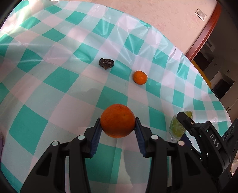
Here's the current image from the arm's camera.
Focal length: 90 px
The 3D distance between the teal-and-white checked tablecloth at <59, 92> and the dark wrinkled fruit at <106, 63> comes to 12.8 cm.
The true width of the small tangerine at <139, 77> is 4.3 cm.
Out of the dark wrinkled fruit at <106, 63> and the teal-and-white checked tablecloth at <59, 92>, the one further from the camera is the dark wrinkled fruit.
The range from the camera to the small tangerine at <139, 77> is 23.9 cm.
